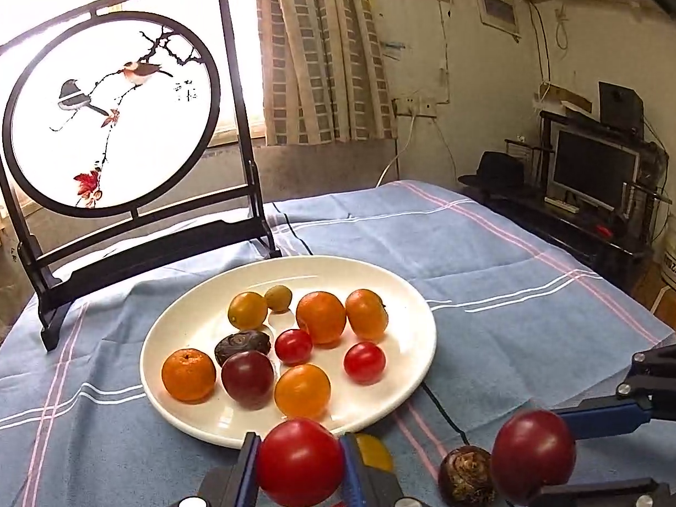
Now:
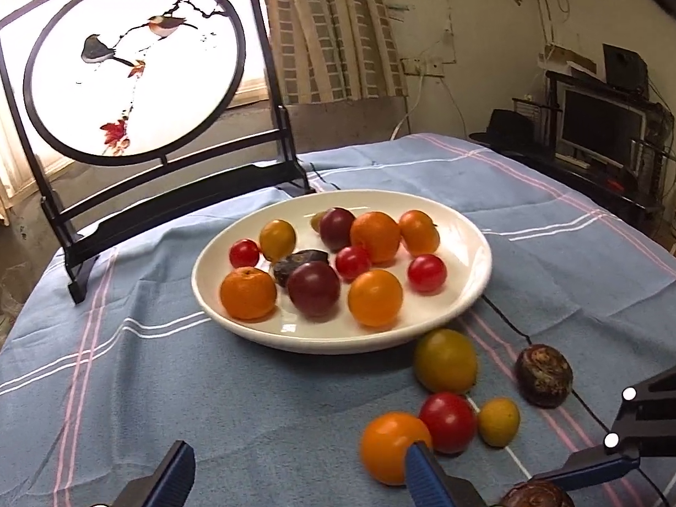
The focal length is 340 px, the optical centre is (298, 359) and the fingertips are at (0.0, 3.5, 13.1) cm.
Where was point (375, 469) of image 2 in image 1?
out of view
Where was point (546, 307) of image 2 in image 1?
[491, 398]
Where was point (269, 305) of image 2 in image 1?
[205, 388]
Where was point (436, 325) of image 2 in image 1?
[363, 425]
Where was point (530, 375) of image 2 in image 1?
[450, 482]
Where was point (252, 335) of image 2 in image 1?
[180, 426]
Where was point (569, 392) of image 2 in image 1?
[492, 499]
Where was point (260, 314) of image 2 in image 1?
[197, 397]
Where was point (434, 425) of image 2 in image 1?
out of view
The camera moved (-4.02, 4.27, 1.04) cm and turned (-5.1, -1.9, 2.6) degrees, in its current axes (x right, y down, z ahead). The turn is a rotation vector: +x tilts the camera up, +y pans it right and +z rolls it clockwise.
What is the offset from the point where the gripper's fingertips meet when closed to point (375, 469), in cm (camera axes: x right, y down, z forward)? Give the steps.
Match in image 1: out of view, so can't triangulate
Depth ≈ 14.4 cm
Right of the camera ≈ 3.5 cm
Down from the camera ≈ 4.9 cm
Offset = (right, down, depth) − fingertips = (3.5, 4.9, 14.4) − (0.0, 3.5, 13.1) = (3.5, 1.4, 1.3) cm
Would the fingertips close on that exact spot? maybe
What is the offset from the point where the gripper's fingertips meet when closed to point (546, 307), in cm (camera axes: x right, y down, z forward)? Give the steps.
Match in image 1: (491, 398)
Lens distortion: too large to triangulate
Depth ≈ 21.1 cm
Right of the camera ≈ 19.4 cm
Down from the camera ≈ -4.1 cm
Offset = (right, down, depth) − fingertips = (19.4, -4.1, 21.1) − (0.0, 3.5, 13.1) = (19.4, -7.6, 8.0) cm
Would the fingertips close on that exact spot? no
